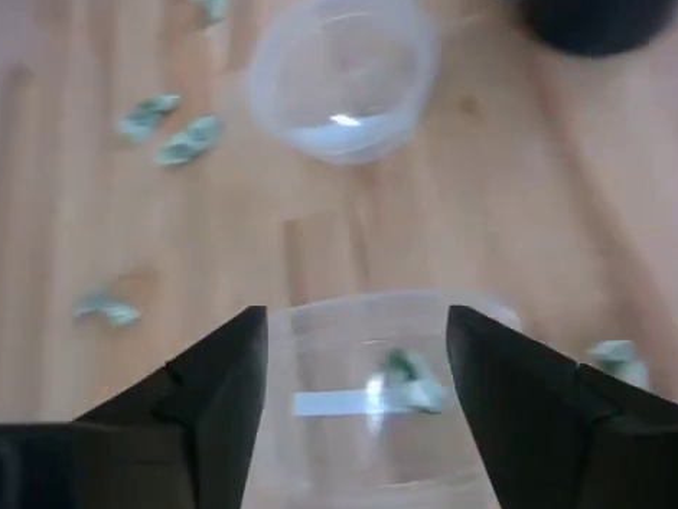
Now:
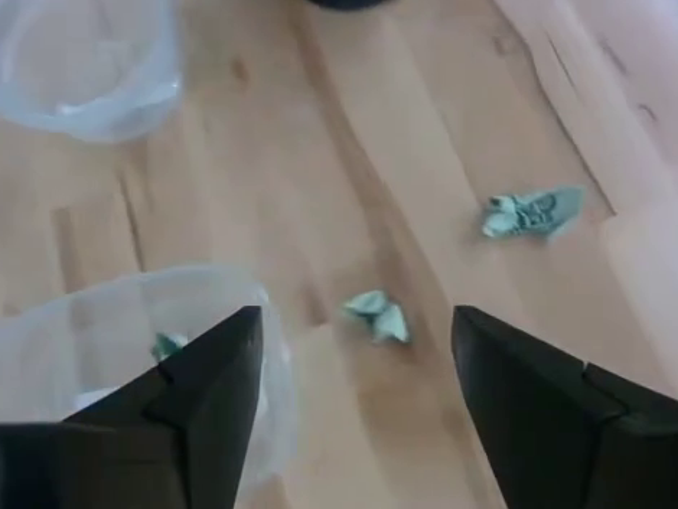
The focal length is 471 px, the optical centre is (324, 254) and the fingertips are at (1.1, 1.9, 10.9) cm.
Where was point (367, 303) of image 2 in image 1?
[616, 352]
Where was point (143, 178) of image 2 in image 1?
[370, 201]
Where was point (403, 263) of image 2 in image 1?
[643, 318]
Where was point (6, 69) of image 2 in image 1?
[272, 91]
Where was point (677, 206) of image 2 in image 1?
out of view
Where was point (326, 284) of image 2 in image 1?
[555, 326]
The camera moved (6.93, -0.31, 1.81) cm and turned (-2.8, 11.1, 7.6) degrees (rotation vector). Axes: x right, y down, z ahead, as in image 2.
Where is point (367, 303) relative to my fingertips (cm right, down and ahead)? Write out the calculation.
In image 1: (616, 352)
Lens distortion: small
Without the rotation = (616, 352) rotated by (2.8, -11.1, -7.6) degrees = (508, 291)
Parallax in x = 508 - 367 = 141 px
Pixels from centre = 508 - 324 = 184 px
Depth = (focal length * move right - pixels from centre * move ahead) / parallax = (471 * 6.93 - 184 * 1.81) / 141 = (3264.03 - 333.04) / 141 = 2930.99 / 141 = 20.8 cm
Right of the camera = (x - centre x) * depth / focal length = (367 - 324) * 20.8 / 471 = 1.9 cm
Down from the camera = (y - centre y) * depth / focal length = (303 - 254) * 20.8 / 471 = 2.2 cm
From the fingertips = (right, down, depth) - fingertips = (1.9, 2.2, 20.8) - (1.1, 1.9, 10.9) = (0.8, 0.3, 9.9) cm
Between the fingers? no
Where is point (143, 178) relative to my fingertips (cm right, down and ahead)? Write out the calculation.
In image 1: (370, 201)
Lens distortion: small
Without the rotation = (370, 201) rotated by (2.8, -11.1, -7.6) degrees = (270, 178)
Parallax in x = 270 - 143 = 127 px
Pixels from centre = 270 - 324 = -54 px
Depth = (focal length * move right - pixels from centre * move ahead) / parallax = (471 * 6.93 - (-54) * 1.81) / 127 = (3264.03 - (-97.74)) / 127 = 3361.77 / 127 = 26.5 cm
Right of the camera = (x - centre x) * depth / focal length = (143 - 324) * 26.5 / 471 = -10.2 cm
Down from the camera = (y - centre y) * depth / focal length = (178 - 254) * 26.5 / 471 = -4.3 cm
From the fingertips = (right, down, depth) - fingertips = (-10.2, -4.3, 26.5) - (1.1, 1.9, 10.9) = (-11.3, -6.2, 15.6) cm
Between the fingers? no
